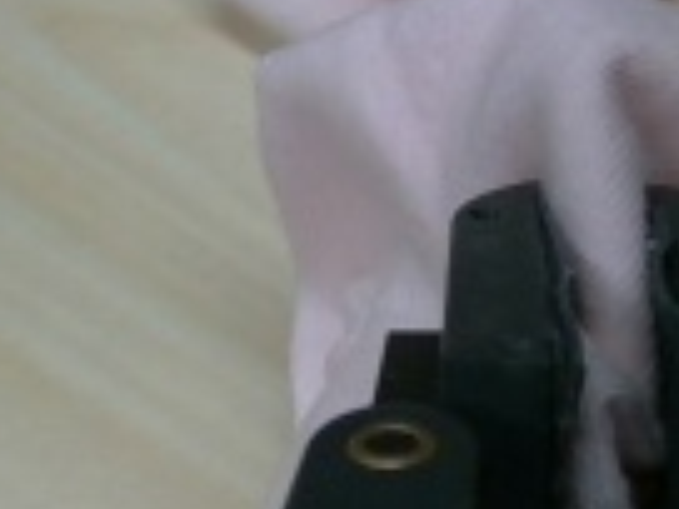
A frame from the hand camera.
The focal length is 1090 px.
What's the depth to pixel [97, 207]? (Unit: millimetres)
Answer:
Depth: 201 millimetres.
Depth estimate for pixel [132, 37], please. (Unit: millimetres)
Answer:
Depth: 211 millimetres.
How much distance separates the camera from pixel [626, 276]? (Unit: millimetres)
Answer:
91 millimetres.
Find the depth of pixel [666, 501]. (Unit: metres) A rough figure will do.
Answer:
Roughly 0.08 metres from the viewpoint.
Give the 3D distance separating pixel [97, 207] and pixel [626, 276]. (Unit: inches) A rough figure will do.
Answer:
Just about 5 inches.
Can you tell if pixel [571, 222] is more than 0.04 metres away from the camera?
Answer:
yes
